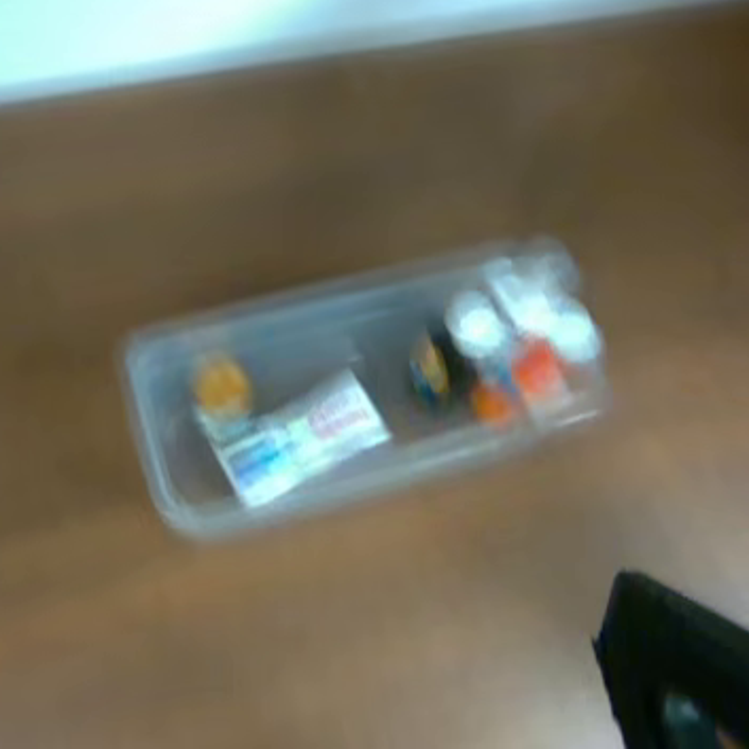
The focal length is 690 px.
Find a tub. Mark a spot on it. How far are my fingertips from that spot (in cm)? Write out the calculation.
Where the fingertips would meet: at (269, 612), depth ≈ 9.5 cm
Tub: at (151, 389), depth ≈ 51.3 cm
Ahead = object depth − fingertip depth = 51.3 − 9.5 = 41.8 cm
Right of the fingertips ≈ -9.2 cm
Down from the fingertips ≈ -1.8 cm
Straight-line distance = √(ahead² + right² + down²) = √(41.8² + (-9.2)² + (-1.8)²) = 42.8 cm
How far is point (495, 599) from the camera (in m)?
0.504
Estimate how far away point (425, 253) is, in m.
0.643
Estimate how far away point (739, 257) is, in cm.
67.8
